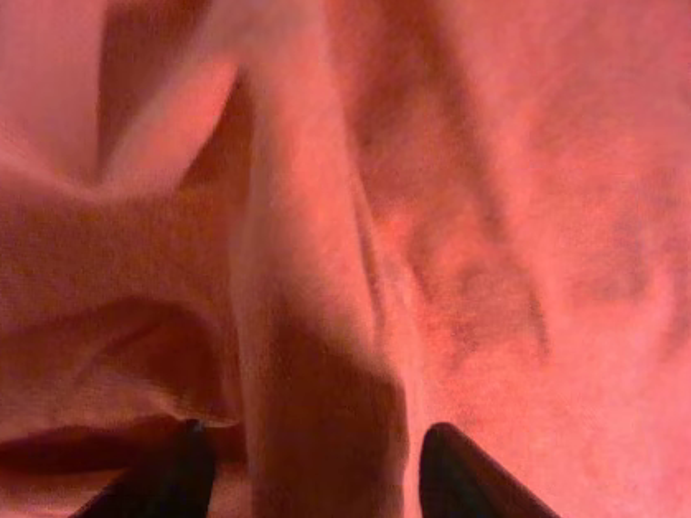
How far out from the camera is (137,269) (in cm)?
10.2

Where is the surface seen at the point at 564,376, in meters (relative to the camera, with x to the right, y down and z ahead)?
(0.050, 0.027, 0.125)

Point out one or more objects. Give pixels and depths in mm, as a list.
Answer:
- shirt [500, 205]: 115 mm

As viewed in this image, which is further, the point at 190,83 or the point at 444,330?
the point at 444,330

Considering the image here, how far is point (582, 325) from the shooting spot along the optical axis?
0.12 metres

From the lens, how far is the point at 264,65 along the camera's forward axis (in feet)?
0.31

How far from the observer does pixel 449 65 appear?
0.362 ft

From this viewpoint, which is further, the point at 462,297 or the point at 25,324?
the point at 462,297

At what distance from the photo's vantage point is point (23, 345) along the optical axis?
0.10 m

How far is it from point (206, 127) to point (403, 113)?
0.04 meters

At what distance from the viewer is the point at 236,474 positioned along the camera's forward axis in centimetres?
10.7

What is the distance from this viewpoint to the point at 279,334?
0.311ft

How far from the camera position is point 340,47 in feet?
0.38

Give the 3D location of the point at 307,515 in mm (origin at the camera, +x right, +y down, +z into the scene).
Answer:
(-7, 46, 95)

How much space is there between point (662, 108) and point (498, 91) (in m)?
0.05

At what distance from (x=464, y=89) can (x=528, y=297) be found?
0.05 m

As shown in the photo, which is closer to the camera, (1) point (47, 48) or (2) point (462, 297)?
(1) point (47, 48)
